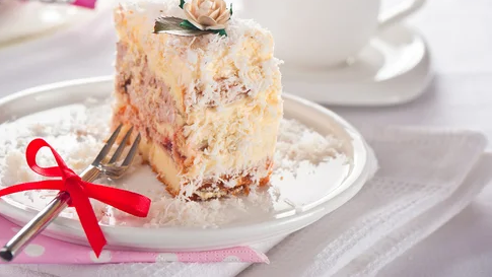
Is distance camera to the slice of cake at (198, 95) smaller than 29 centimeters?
No
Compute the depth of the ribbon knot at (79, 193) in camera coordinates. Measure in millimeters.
The ribbon knot at (79, 193) sits about 563 millimeters away.
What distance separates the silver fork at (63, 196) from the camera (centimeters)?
Looks like 55.8 centimeters.
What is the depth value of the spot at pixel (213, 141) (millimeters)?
Somewhere near 595 millimeters.
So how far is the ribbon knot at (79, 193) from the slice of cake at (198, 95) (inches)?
About 2.6 inches, straight-line.
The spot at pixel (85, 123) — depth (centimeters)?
Around 66.3 centimeters.
